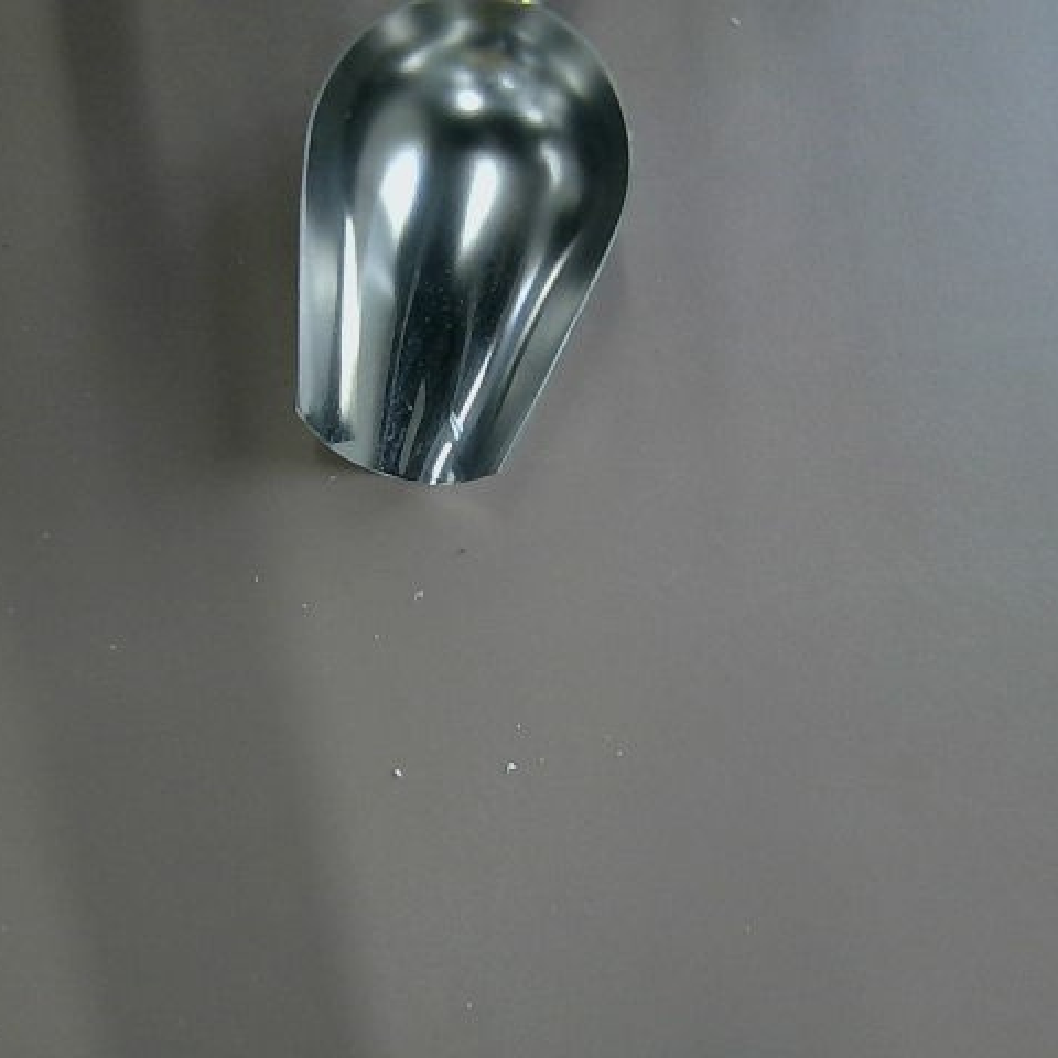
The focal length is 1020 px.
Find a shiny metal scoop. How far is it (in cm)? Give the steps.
Location: (461, 245)
Endpoints: (301, 237), (611, 246)
Span in pixels = sqrt((611 - 301)^2 + (246 - 237)^2) = 310 px
True span: about 9.5 cm
Depth = focal length * true span / span in pixels = 1020 * 9.5 / 310 = 31.3 cm
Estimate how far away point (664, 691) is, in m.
0.353
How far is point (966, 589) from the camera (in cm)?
35.3
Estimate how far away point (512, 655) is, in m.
0.351
